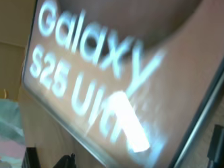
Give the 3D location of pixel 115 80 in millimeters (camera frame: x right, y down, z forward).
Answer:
(1, -1, 64)

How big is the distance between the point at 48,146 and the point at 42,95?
14.76 inches

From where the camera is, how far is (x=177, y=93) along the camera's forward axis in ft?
0.172

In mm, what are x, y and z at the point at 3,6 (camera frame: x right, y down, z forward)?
(-343, -246, 683)

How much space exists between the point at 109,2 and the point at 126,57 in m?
0.017

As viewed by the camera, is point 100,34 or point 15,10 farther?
point 15,10

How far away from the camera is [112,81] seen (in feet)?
0.211

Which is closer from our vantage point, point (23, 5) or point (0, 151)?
point (23, 5)

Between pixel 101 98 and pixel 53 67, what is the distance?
0.025 m

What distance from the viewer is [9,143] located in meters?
0.897

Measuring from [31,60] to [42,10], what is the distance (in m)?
0.021

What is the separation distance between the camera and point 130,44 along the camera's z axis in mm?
60

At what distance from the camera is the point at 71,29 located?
0.243 feet

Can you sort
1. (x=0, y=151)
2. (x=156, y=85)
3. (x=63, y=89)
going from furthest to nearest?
(x=0, y=151)
(x=63, y=89)
(x=156, y=85)

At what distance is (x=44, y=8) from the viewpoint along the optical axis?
83 millimetres

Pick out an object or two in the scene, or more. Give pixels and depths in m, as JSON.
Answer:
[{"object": "charger", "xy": [220, 146], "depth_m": 0.140}]

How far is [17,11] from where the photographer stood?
2.315 feet

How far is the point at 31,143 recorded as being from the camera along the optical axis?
54.4 centimetres
